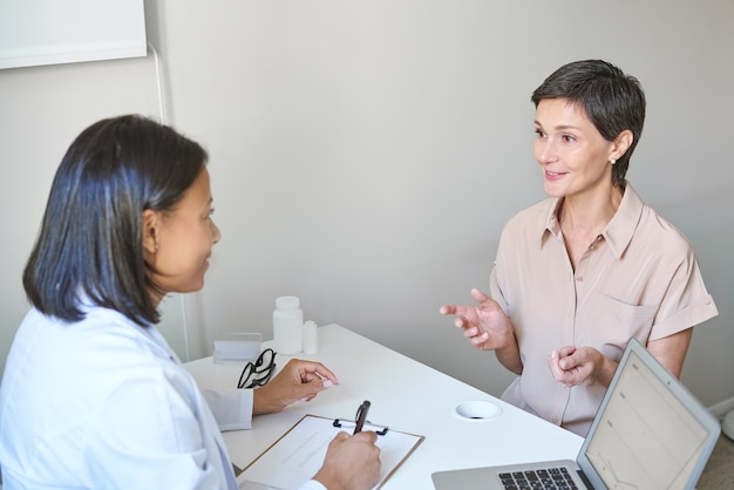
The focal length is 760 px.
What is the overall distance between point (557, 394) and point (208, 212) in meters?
1.03

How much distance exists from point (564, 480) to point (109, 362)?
2.46 ft

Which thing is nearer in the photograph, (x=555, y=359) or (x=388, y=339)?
(x=555, y=359)

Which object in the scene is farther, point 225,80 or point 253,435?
point 225,80

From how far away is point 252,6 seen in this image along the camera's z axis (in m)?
1.92

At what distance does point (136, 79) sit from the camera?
1.78m

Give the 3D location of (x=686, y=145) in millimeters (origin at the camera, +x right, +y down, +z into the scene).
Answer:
(1244, -386, 2943)

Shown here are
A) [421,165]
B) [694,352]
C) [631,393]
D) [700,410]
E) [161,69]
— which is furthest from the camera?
[694,352]

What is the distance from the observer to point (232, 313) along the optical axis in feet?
6.64

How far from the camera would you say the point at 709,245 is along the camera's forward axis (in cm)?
308

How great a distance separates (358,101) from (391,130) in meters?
0.14

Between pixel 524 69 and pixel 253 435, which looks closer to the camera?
pixel 253 435

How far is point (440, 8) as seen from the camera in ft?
7.30

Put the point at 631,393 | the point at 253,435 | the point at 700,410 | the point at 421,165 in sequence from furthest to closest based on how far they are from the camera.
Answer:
the point at 421,165 > the point at 253,435 > the point at 631,393 > the point at 700,410

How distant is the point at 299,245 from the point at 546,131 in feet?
2.52

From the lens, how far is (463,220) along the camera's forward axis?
2418 mm

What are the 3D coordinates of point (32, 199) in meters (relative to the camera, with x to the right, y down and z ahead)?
(-0.76, -0.10, 1.72)

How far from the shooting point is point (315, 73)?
6.72 feet

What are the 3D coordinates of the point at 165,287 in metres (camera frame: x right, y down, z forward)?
(-0.28, 0.06, 1.06)

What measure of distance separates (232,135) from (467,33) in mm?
819

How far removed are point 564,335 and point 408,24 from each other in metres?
1.01

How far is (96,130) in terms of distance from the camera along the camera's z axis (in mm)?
999

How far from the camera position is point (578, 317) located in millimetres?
1718
